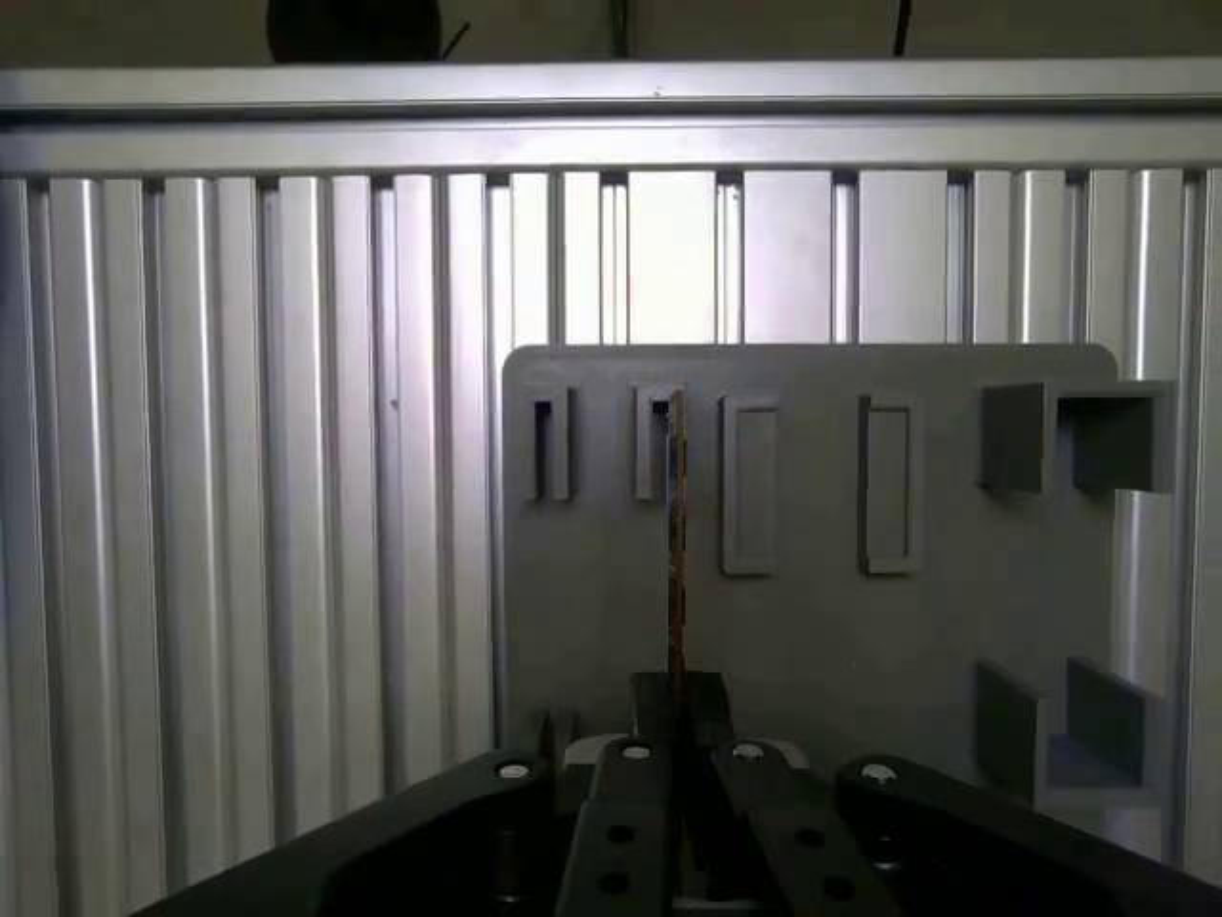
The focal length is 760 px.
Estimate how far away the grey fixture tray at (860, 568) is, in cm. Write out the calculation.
Actual size ≈ 20.7 cm
Edges: (505, 517), (1111, 579)
Apparent size = √((1111 − 505)² + (579 − 517)²) = 609 px
Depth = focal length × actual size ÷ apparent size = 760 × 20.7 ÷ 609 = 25.8 cm
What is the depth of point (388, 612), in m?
0.264
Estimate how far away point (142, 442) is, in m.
0.260
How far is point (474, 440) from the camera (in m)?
0.260
